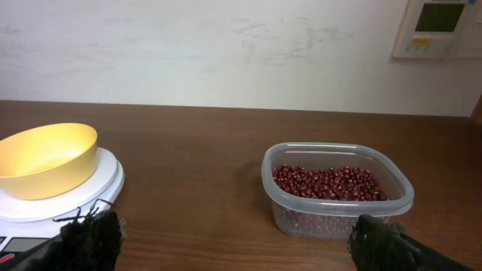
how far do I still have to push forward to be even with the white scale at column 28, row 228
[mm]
126
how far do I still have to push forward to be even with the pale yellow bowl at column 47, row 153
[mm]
227
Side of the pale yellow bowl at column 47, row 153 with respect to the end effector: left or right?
left
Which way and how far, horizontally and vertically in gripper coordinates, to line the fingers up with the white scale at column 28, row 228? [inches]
left by 9.1; down by 5.2
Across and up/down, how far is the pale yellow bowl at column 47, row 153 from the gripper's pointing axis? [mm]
left by 272; down by 95
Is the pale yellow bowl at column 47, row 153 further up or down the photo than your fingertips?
up
